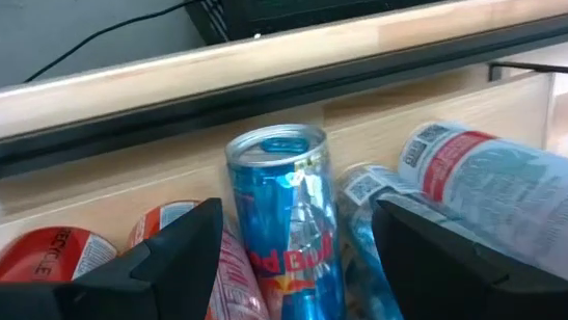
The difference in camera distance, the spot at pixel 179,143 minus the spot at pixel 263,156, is 61 mm.
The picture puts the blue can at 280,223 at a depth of 160 mm.
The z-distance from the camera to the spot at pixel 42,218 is 172 mm.
